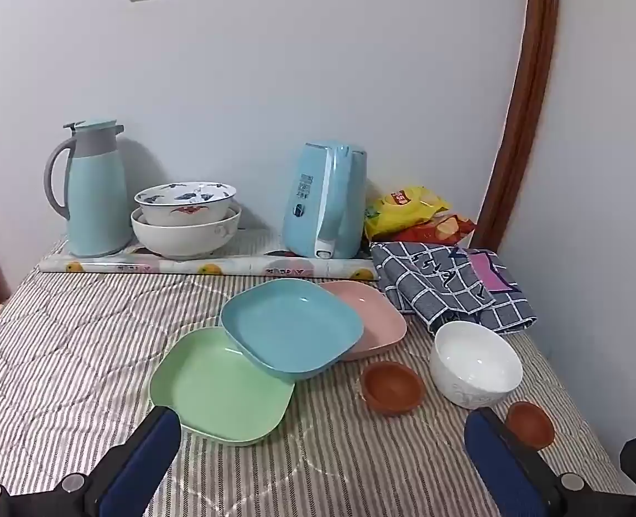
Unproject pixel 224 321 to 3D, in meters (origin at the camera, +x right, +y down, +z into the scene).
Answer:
(-0.101, 0.066, 0.354)

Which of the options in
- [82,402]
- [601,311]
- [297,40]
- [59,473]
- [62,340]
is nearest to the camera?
[59,473]

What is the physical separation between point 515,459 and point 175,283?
1.678ft

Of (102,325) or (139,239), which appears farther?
(139,239)

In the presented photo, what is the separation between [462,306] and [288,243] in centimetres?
31.8

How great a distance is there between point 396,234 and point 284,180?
0.25 m

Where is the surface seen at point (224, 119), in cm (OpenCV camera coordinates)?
(-17.8, -27.5, 60.5)

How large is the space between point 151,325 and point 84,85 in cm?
52.2

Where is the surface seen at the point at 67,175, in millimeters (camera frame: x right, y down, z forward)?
(-428, -163, 460)

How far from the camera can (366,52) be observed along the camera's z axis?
0.59 meters

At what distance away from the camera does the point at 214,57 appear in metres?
0.54

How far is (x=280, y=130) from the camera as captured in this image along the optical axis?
2.088 ft

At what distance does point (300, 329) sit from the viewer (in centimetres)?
39.0

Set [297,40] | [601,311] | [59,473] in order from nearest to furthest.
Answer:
[59,473]
[601,311]
[297,40]

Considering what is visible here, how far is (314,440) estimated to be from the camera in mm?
297

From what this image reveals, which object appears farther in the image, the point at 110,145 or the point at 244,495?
the point at 110,145

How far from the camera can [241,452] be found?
0.27 meters

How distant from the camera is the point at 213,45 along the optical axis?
20.95 inches

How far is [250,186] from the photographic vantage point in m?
0.68

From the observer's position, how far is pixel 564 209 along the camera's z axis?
569mm

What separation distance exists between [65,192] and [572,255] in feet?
3.14

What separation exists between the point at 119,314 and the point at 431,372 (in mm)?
423

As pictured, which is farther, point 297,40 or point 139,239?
point 297,40
